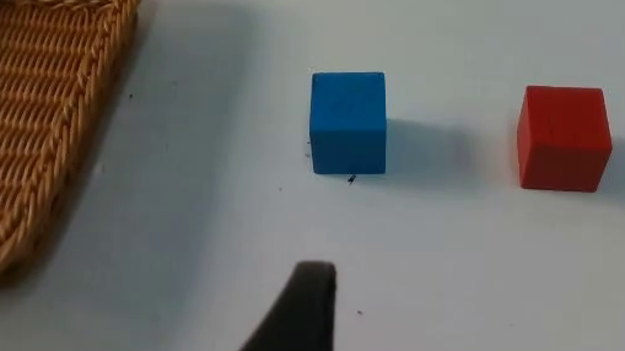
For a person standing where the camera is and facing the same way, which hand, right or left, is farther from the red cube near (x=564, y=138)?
Left.
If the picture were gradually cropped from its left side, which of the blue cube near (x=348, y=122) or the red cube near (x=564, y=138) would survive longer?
The red cube.
